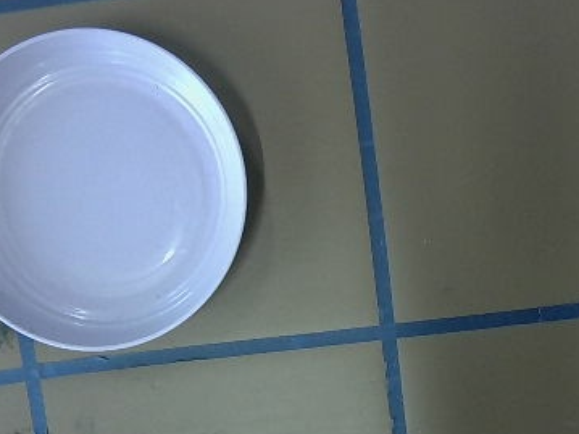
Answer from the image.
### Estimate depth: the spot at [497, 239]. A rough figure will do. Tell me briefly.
Close to 464 mm.

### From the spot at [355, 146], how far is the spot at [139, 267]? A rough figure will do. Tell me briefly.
Around 160 mm.

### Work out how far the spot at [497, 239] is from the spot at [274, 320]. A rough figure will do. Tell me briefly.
Around 152 mm, point to point.

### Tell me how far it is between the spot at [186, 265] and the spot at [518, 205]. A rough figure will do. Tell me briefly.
216 mm or so.

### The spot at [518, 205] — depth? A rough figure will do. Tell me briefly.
Roughly 462 mm.

